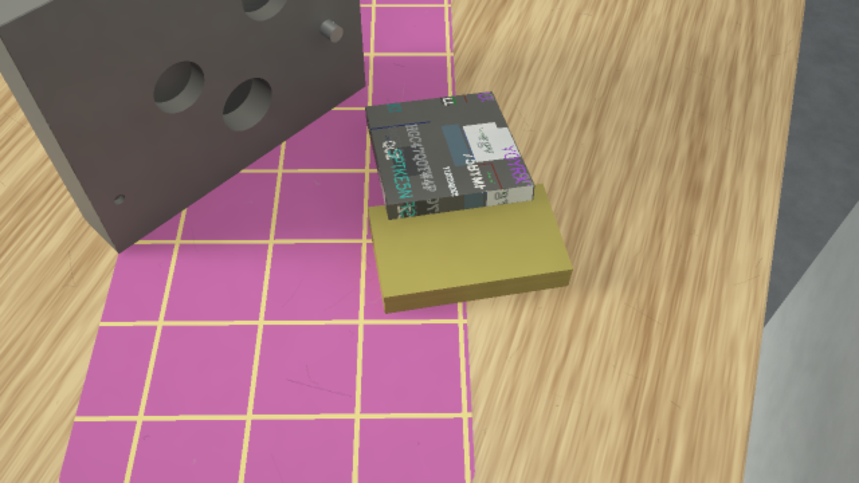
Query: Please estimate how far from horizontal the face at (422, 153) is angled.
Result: about 11 degrees
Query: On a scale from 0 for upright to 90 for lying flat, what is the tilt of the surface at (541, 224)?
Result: about 90 degrees
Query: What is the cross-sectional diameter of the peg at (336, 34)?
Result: about 10mm
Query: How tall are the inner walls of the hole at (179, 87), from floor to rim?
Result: about 12mm
